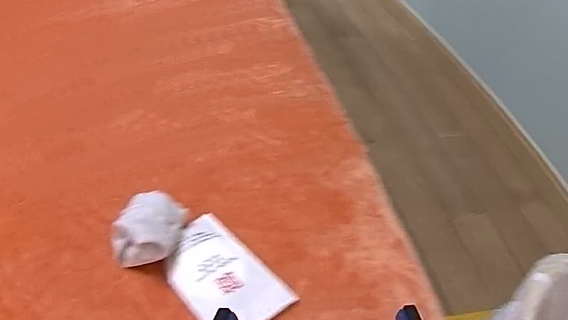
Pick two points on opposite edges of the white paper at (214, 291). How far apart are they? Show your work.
Actual size ≈ 6.8 cm
Endpoints: (193, 314), (251, 253)
Apparent size = √((251 − 193)² + (314 − 253)²) = 84 px
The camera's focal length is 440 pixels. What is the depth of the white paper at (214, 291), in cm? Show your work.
Depth = focal length × actual size / apparent size = 440 × 6.8 / 84 = 35.6 cm
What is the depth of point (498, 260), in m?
1.024
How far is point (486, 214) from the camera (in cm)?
111.8
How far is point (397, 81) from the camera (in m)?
1.477
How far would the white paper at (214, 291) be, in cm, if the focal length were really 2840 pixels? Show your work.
Depth = focal length × actual size / apparent size = 2840 × 6.8 / 84 = 229.9 cm
